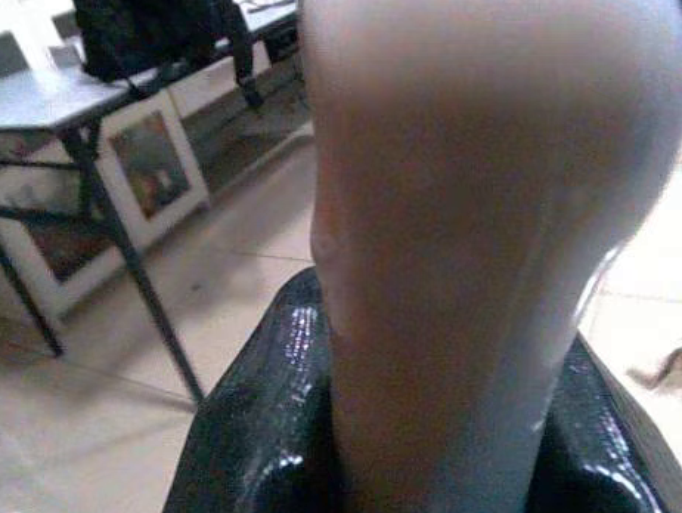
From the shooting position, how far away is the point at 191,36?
1.02 m

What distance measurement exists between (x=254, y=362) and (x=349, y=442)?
0.01 m

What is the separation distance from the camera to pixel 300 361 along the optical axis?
63mm

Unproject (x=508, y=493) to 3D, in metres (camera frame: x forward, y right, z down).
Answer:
(0.058, 0.016, 0.023)

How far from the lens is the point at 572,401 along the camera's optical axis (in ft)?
0.20

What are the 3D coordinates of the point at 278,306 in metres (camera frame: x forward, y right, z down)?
(0.072, -0.007, 0.006)

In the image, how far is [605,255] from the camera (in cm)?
5.5

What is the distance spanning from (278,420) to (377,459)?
1.0 cm

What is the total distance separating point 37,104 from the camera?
103.6 centimetres

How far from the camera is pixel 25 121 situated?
926mm

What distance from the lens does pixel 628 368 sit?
1070 millimetres

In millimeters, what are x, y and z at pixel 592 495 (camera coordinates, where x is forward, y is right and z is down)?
(55, 23, 22)

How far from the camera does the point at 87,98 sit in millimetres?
993

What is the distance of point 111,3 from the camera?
1.01 m

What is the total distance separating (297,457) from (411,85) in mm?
35
